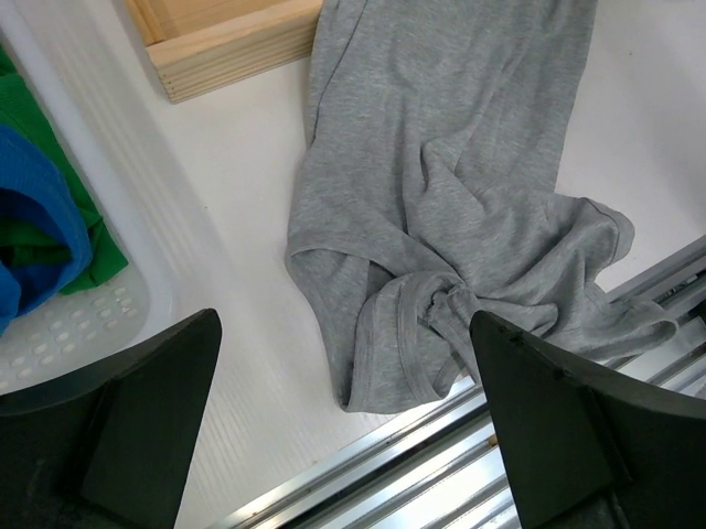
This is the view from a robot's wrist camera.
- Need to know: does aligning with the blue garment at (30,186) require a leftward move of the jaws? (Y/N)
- Y
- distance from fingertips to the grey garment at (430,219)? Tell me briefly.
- Distance is 8.1 inches.
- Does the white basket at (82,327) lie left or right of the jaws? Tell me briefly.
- That's left.
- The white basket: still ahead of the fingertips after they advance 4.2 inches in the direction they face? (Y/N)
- N
